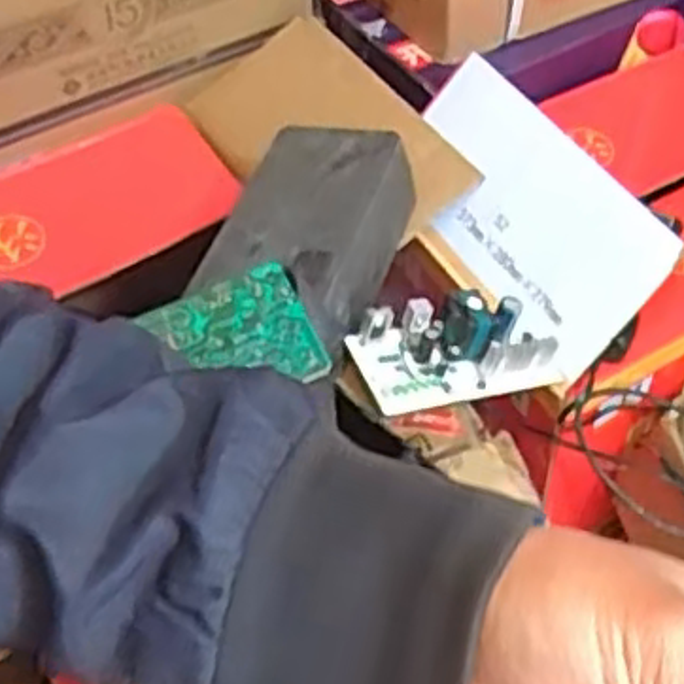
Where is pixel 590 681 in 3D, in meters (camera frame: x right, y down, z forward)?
(0.059, 0.080, 0.254)

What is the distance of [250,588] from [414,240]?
0.62m

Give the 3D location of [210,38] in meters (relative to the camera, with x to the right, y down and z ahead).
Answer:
(-0.114, -0.270, 0.965)

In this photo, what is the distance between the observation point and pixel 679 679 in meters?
0.24

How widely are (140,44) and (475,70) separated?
28.6 cm

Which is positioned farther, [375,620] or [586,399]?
[586,399]

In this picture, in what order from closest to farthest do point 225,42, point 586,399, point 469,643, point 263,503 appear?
point 469,643, point 263,503, point 586,399, point 225,42

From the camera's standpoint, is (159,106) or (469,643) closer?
(469,643)

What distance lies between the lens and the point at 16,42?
0.87 m

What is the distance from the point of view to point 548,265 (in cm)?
80.7

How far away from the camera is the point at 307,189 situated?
802 millimetres

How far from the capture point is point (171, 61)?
37.76 inches

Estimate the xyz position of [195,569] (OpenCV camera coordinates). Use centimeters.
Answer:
(-3.7, 6.0, 29.5)

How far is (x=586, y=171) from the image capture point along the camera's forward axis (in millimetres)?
798

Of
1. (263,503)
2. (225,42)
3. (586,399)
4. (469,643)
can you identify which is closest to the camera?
(469,643)

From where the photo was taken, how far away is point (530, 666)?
26.0 cm

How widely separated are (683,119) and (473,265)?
1.000 ft

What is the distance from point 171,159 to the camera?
3.216 feet

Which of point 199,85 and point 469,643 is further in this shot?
point 199,85

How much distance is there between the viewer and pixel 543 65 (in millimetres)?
992

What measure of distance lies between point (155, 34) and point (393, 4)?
0.692ft

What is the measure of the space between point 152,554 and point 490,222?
58.3cm

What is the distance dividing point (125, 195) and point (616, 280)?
45.6 cm
